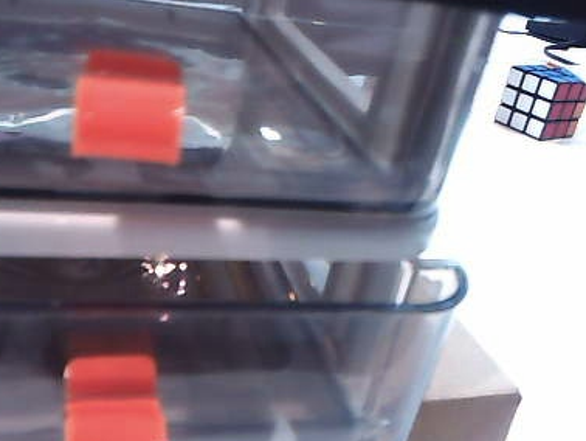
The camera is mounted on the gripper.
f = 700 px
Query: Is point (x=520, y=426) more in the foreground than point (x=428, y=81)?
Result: Nope.
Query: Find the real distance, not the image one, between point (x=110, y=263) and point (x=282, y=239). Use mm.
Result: 34 mm.
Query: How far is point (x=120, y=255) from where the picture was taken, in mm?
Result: 130 mm.
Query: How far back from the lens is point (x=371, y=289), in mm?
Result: 156 mm.
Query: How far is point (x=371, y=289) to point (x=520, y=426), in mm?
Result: 206 mm.
